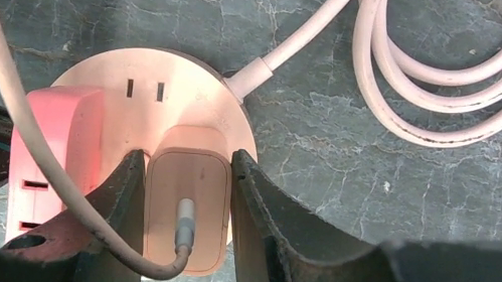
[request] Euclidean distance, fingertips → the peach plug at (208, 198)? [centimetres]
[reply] Around 1.8 cm to the peach plug at (208, 198).
